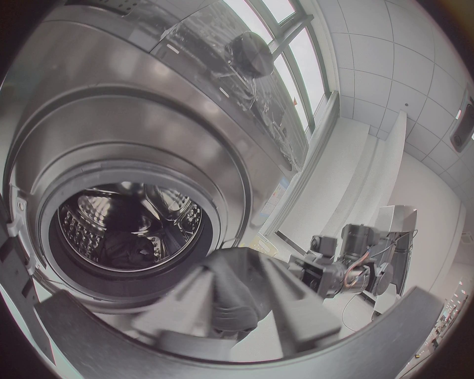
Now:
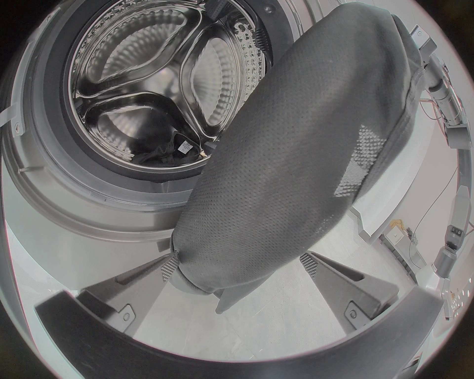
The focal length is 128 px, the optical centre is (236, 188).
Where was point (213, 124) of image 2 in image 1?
[174, 211]
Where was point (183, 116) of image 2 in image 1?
[147, 207]
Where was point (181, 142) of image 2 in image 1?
[142, 250]
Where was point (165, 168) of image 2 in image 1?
[131, 271]
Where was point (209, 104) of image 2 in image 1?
[171, 196]
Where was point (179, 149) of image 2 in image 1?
[141, 254]
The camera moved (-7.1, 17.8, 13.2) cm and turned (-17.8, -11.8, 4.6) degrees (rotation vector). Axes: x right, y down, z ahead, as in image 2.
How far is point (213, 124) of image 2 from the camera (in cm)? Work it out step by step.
In image 1: (174, 211)
Lens distortion: too large to triangulate
Estimated depth ≈ 43.0 cm
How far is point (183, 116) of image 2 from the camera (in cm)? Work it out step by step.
In image 1: (147, 207)
Lens distortion: too large to triangulate
Estimated depth ≈ 34.4 cm
